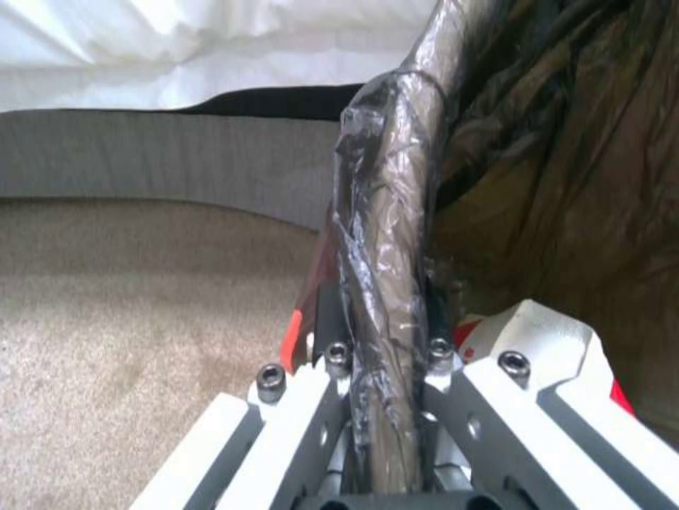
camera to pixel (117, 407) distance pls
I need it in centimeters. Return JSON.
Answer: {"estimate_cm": 42.1}
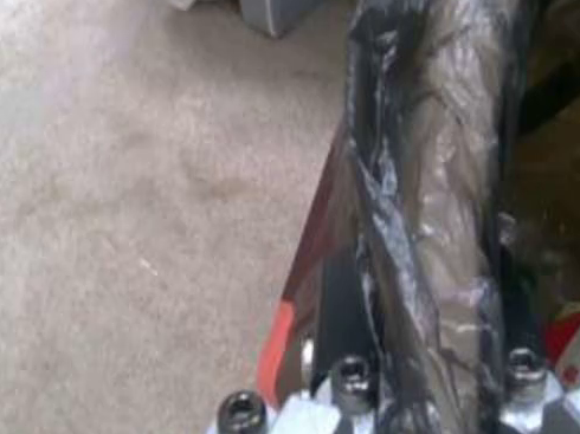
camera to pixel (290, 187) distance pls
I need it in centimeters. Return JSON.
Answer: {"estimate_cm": 53.8}
